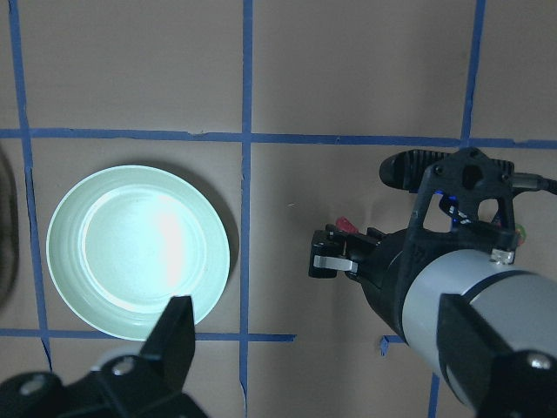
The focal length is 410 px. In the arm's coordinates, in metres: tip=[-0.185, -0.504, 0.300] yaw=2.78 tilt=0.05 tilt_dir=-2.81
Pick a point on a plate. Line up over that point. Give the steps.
Plate: pixel (136, 239)
Going straight down, the gripper lands at: (292, 195)
Offset right in the image ≈ -0.175 m
Offset up in the image ≈ -0.045 m
Image right, in the arm's axes = (cos(yaw), sin(yaw)) = (cos(2.78), sin(2.78)) = (-0.935, 0.354)
Image up, in the arm's axes = (-sin(yaw), cos(yaw)) = (-0.354, -0.935)
Move = offset right × image right + offset up × image up = -0.175 × (-0.935, 0.354) + (-0.045) × (-0.354, -0.935) = (0.180, -0.020) m
Goal = tip + move = (-0.185, -0.504) + (0.180, -0.020) = (-0.005, -0.524) m
Length of the move = √(0.180² + (-0.020)²) = 0.181 m
Already lined up (within 0.02 m)? 0.181 ≥ 0.02, so no
